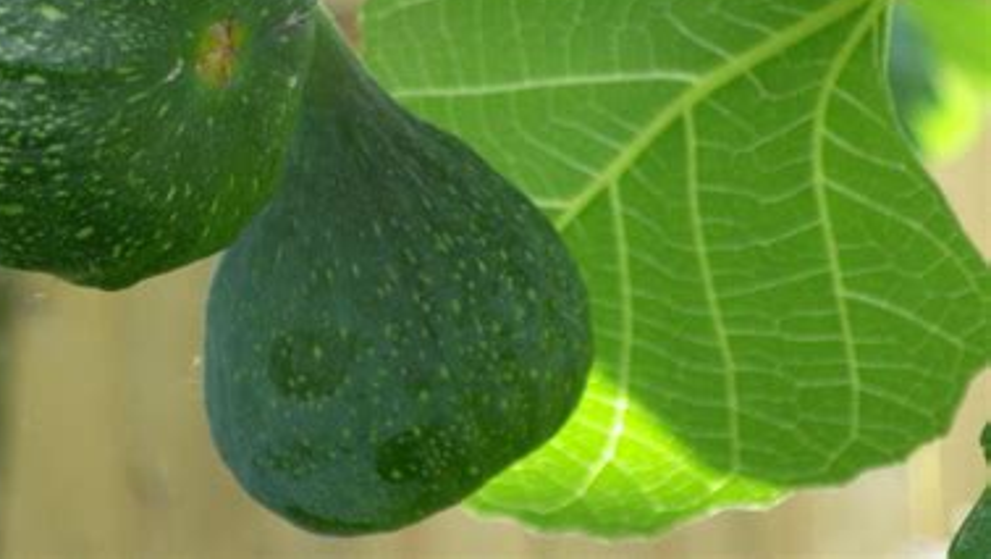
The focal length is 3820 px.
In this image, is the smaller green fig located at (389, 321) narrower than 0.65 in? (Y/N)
N

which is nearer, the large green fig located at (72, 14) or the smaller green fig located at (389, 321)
the large green fig

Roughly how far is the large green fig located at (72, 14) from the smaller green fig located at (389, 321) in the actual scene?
3.2 in

